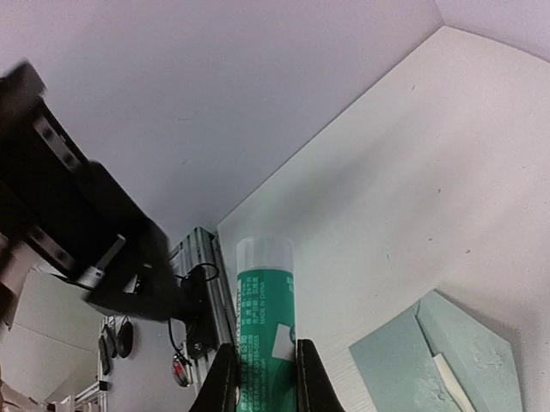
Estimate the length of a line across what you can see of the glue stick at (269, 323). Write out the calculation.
True size: about 1.9 cm
Opposite edges: (236, 323), (295, 323)
Size in pixels = 295 - 236 = 59 px
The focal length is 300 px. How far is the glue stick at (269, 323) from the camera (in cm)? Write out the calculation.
Distance from the camera = focal length * true size / size in pixels = 300 * 1.9 / 59 = 9.7 cm
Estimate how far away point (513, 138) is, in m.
0.307
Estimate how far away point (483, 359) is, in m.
0.226
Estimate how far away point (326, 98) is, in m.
0.564
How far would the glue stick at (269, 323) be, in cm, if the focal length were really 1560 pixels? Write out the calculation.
Distance from the camera = focal length * true size / size in pixels = 1560 * 1.9 / 59 = 50.2 cm
